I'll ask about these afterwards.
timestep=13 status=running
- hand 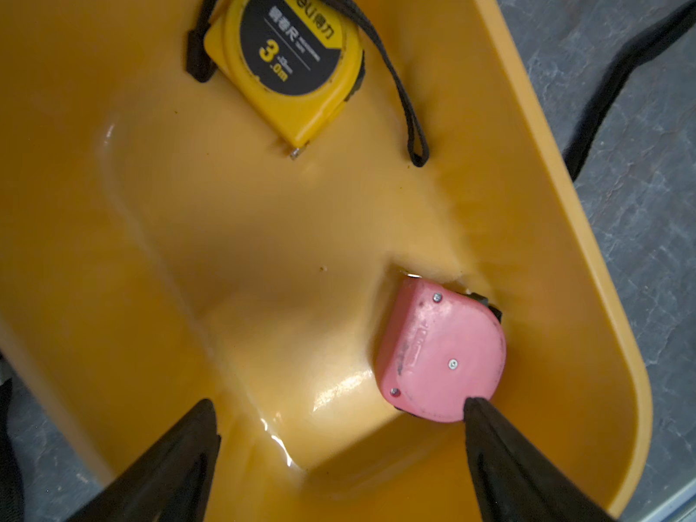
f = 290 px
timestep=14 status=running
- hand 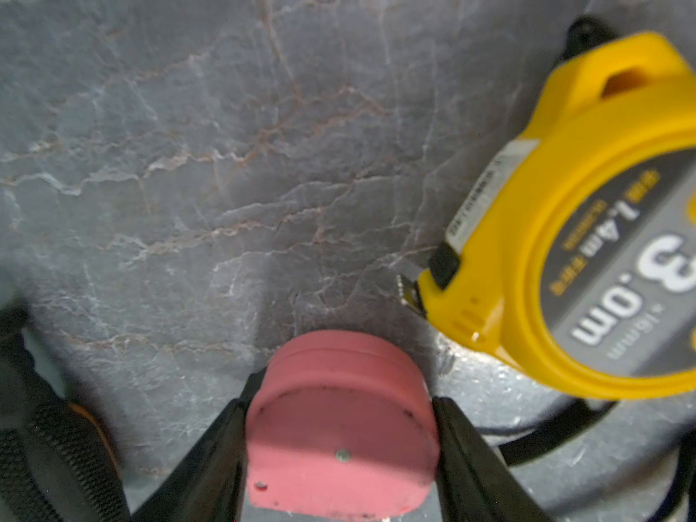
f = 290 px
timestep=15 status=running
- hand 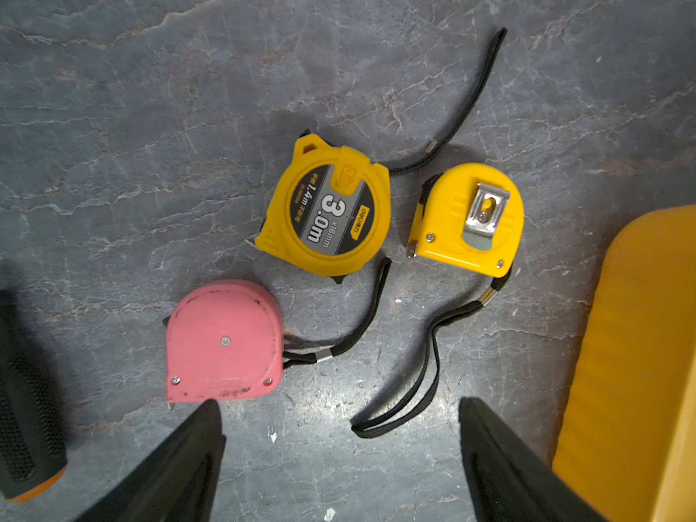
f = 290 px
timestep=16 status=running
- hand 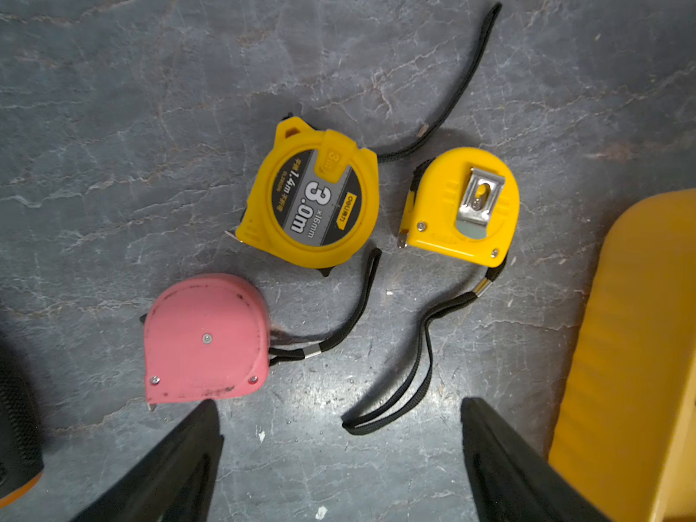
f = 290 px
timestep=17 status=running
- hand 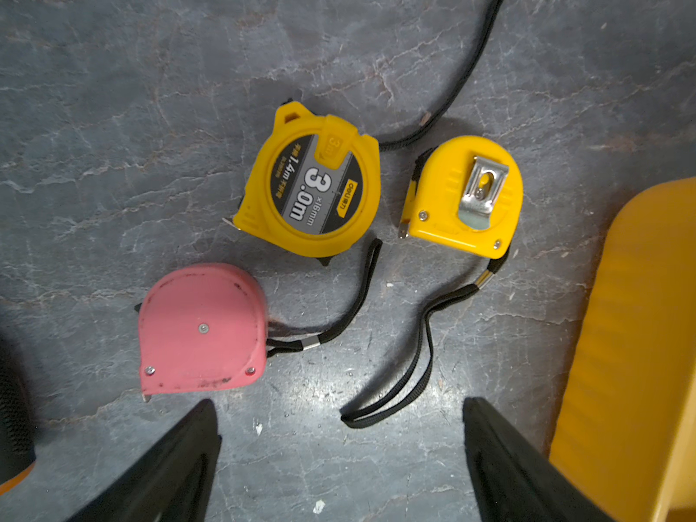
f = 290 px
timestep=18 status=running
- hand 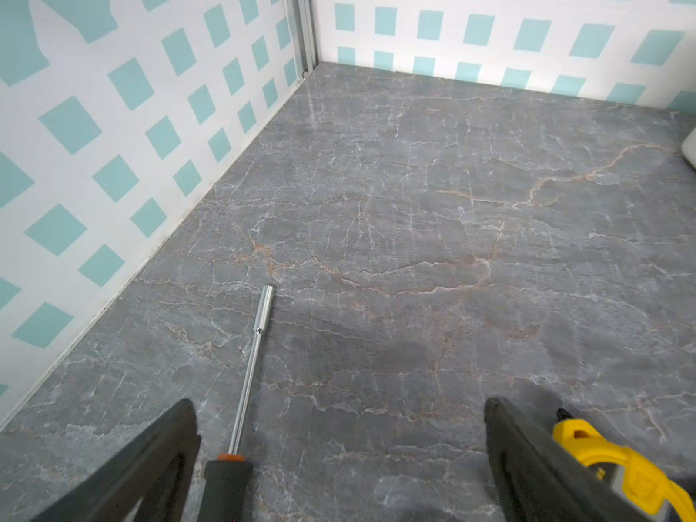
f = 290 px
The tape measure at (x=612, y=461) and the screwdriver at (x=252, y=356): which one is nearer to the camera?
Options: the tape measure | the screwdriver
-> the tape measure
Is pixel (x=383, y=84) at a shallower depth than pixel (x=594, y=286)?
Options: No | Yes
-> No
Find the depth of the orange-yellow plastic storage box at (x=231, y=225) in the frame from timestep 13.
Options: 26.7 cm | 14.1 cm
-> 14.1 cm
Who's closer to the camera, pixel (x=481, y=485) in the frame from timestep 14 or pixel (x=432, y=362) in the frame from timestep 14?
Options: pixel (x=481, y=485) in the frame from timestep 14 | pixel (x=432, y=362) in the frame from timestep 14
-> pixel (x=481, y=485) in the frame from timestep 14
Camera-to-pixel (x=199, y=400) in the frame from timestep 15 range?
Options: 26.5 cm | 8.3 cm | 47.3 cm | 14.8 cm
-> 14.8 cm
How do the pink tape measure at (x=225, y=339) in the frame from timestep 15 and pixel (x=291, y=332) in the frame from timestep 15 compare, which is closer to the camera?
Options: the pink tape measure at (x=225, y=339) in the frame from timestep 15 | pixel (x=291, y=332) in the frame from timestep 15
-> the pink tape measure at (x=225, y=339) in the frame from timestep 15
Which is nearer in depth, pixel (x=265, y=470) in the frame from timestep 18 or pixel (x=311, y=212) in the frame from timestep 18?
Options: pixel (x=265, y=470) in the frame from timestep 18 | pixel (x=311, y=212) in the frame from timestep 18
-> pixel (x=265, y=470) in the frame from timestep 18
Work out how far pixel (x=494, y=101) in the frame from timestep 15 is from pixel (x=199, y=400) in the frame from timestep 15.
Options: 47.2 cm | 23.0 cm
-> 23.0 cm
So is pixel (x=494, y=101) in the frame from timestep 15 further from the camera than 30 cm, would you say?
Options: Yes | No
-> No
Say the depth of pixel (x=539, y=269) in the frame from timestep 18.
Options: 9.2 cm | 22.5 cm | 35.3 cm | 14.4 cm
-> 22.5 cm
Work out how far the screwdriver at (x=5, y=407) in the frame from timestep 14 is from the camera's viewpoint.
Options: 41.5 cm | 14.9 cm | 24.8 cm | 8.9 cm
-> 8.9 cm
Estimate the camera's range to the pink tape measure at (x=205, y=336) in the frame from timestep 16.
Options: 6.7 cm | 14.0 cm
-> 14.0 cm
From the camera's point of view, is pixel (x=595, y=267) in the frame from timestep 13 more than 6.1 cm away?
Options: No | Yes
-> Yes
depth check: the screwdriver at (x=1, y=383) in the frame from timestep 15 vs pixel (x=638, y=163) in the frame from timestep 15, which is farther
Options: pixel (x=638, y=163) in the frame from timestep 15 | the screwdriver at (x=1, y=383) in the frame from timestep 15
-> pixel (x=638, y=163) in the frame from timestep 15
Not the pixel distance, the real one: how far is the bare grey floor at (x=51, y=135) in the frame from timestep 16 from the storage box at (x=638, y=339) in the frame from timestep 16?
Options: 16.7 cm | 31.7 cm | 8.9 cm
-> 31.7 cm
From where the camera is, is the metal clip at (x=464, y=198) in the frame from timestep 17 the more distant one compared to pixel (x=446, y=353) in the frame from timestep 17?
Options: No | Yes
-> No
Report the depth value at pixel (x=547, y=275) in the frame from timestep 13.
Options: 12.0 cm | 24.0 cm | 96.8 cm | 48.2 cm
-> 12.0 cm
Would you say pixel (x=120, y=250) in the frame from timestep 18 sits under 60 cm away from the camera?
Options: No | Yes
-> Yes
